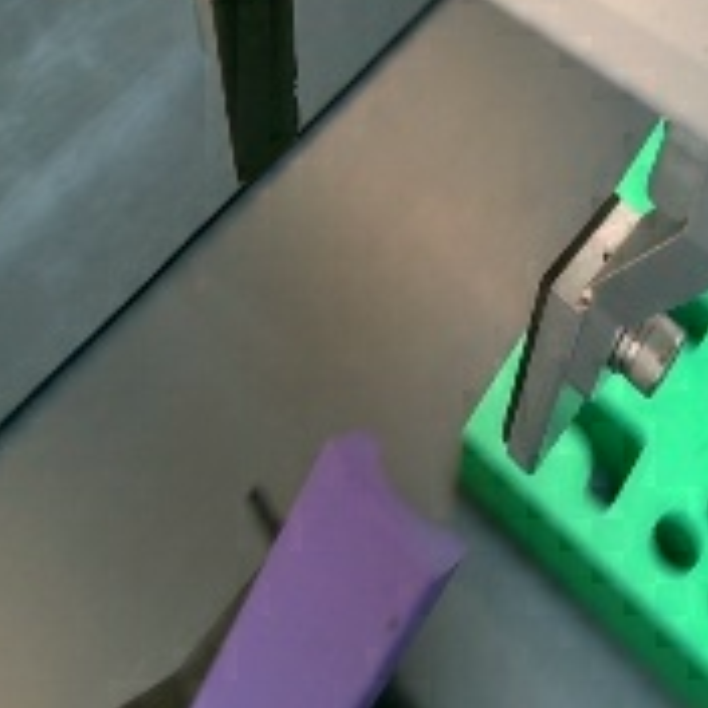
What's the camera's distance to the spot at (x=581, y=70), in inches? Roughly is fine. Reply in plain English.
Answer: The camera is separated from the spot at (x=581, y=70) by 19 inches.
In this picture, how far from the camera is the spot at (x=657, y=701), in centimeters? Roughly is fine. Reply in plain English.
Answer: The spot at (x=657, y=701) has a depth from the camera of 31 centimeters.
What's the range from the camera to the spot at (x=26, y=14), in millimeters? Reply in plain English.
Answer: From where the picture was taken, the spot at (x=26, y=14) is about 387 millimeters away.
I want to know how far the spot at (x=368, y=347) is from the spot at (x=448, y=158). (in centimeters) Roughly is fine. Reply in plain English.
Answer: The distance from the spot at (x=368, y=347) to the spot at (x=448, y=158) is 13 centimeters.
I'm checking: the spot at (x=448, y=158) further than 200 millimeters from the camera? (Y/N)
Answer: Y.
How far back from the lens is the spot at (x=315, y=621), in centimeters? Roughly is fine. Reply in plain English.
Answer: The distance from the camera to the spot at (x=315, y=621) is 25 centimeters.
